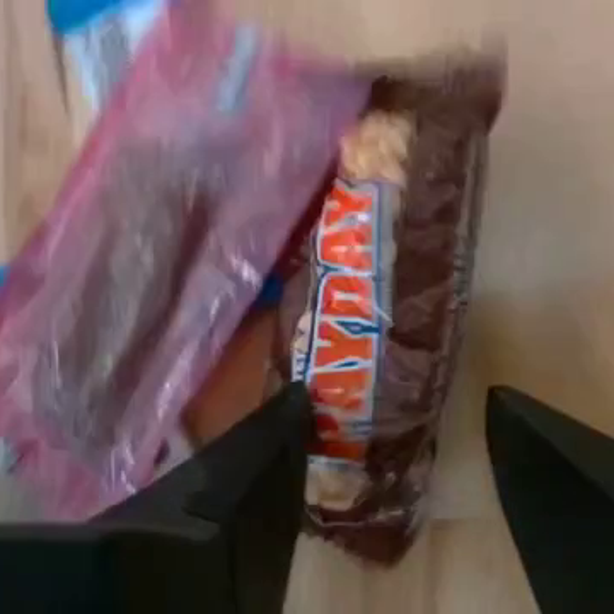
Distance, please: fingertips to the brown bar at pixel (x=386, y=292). about 0.9 inches
